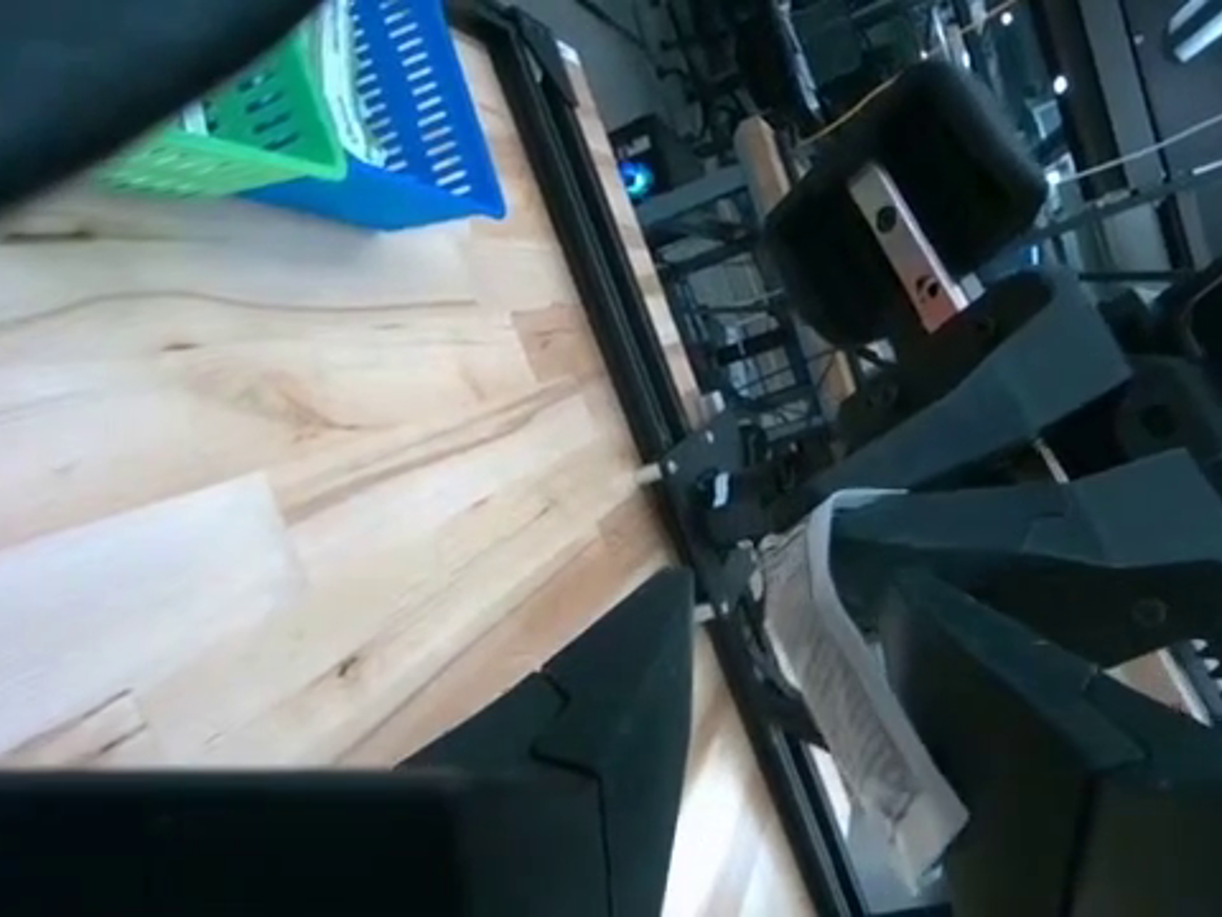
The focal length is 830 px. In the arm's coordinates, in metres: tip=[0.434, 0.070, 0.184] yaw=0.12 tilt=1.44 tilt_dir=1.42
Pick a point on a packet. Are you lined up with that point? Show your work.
Packet: at (866, 714)
Spot straight below the gripper: (794, 610)
Offset right in the picture: about 0.006 m
Offset up in the picture: about -0.014 m
Picture right, in the arm's axes = (cos(yaw), sin(yaw)) = (cos(0.12), sin(0.12)) = (0.993, 0.120)
Picture up, in the arm's axes = (-sin(yaw), cos(yaw)) = (-0.120, 0.993)
Move = offset right * picture right + offset up * picture up = 0.006 * (0.993, 0.120) + (-0.014) * (-0.120, 0.993) = (0.008, -0.013) m
Goal = tip + move = (0.434, 0.070) + (0.008, -0.013) = (0.442, 0.057) m
Length of the move = sqrt(0.008^2 + (-0.013)^2) = 0.015 m
Lined up (within 0.02 m)? 0.015 < 0.02, so yes
